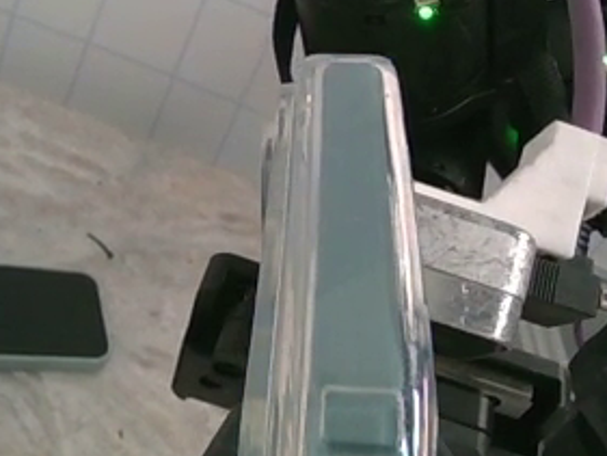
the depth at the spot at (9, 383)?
The spot at (9, 383) sits about 46.7 centimeters away.

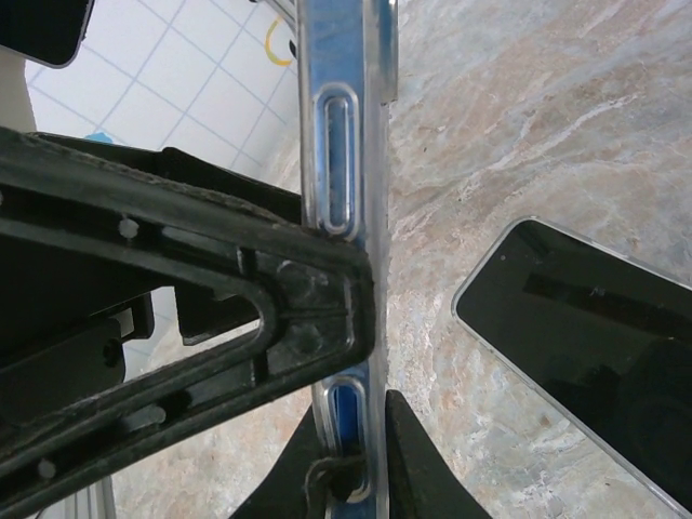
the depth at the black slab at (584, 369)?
The black slab at (584, 369) sits about 18.4 centimeters away.

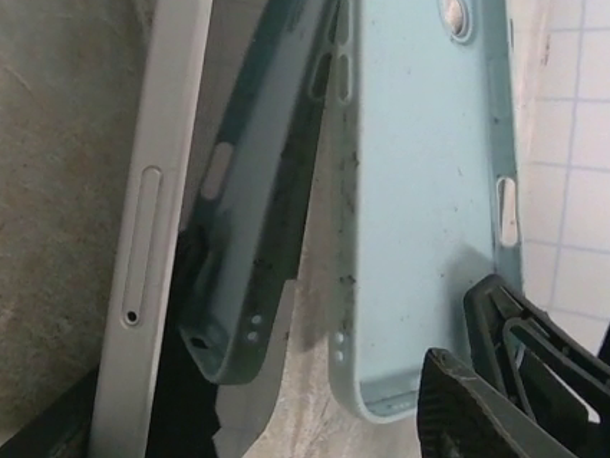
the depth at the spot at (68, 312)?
The spot at (68, 312) sits about 8.6 centimeters away.

